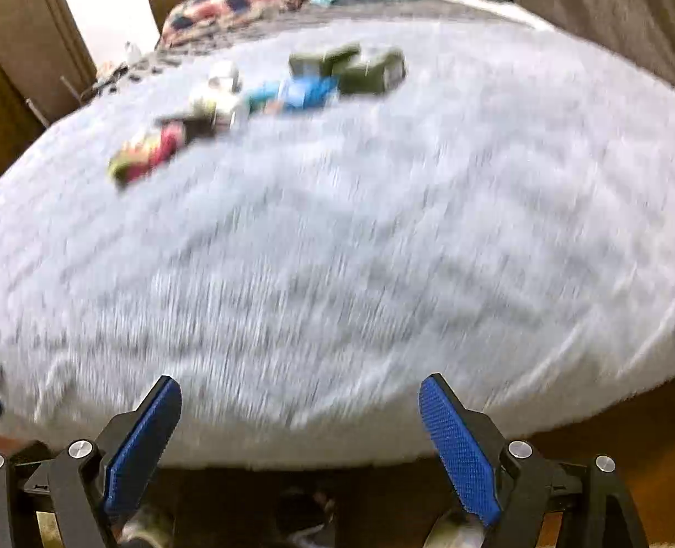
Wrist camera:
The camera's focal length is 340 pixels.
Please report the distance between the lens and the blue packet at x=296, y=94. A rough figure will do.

24 cm

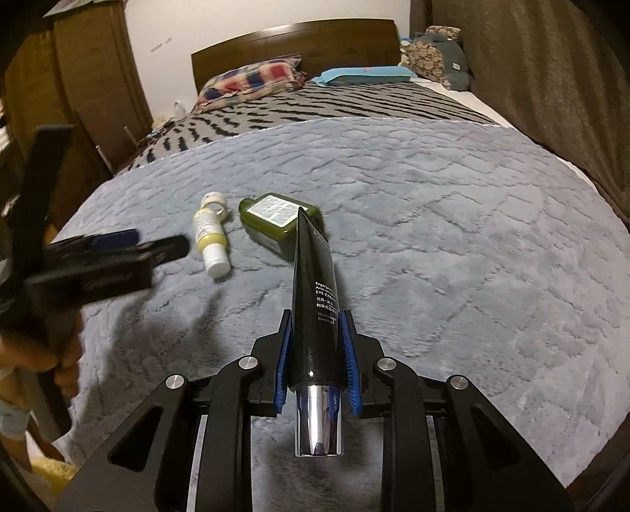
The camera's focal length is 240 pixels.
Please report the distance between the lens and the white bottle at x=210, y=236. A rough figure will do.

22 cm

